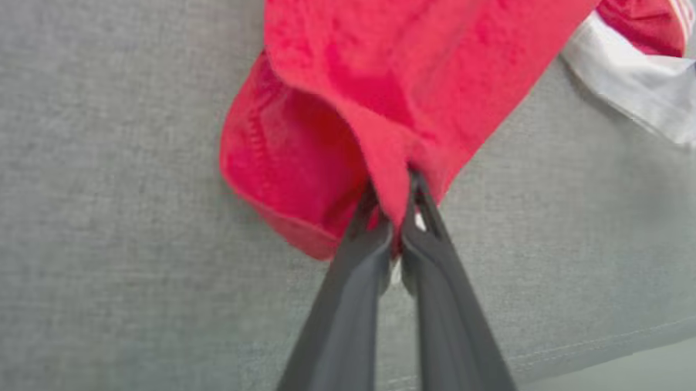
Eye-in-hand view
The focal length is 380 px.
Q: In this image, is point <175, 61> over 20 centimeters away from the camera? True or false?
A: false
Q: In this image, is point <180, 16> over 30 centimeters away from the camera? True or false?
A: false
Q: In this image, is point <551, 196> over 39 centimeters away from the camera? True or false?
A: false
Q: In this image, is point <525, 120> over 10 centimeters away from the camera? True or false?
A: true
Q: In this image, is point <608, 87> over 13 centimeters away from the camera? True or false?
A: true
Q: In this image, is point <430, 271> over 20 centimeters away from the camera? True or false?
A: false
